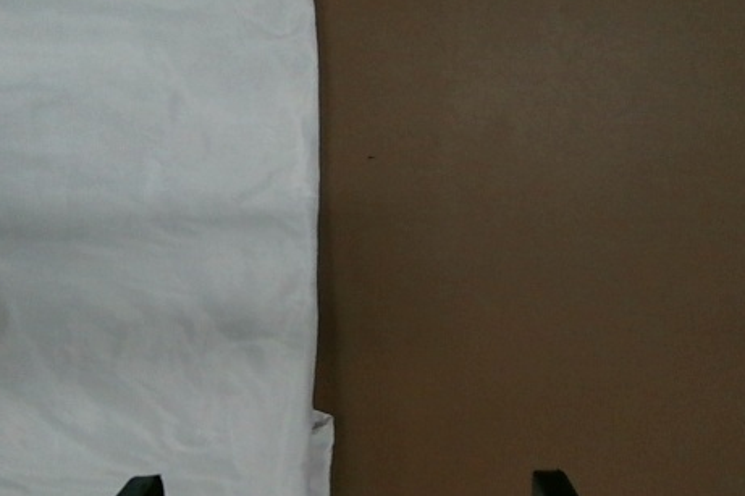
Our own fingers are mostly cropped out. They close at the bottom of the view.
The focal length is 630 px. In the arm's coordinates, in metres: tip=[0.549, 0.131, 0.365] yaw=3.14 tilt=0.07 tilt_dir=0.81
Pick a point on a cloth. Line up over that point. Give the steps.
Cloth: at (112, 107)
Where the gripper would land: (394, 256)
Error right in the picture ≈ -0.222 m
Error up in the picture ≈ 0.125 m
Picture right, in the arm's axes = (cos(yaw), sin(yaw)) = (cos(3.14), sin(3.14)) = (-1.000, 0.002)
Picture up, in the arm's axes = (-sin(yaw), cos(yaw)) = (-0.002, -1.000)
Move = error right × picture right + error up × picture up = -0.222 × (-1.000, 0.002) + 0.125 × (-0.002, -1.000) = (0.222, -0.125) m
Target = tip + move = (0.549, 0.131) + (0.222, -0.125) = (0.771, 0.006) m
Length of the move = √(0.222² + (-0.125)²) = 0.255 m
Lined up before the move (within 0.02 m)? 0.255 ≥ 0.02, so no
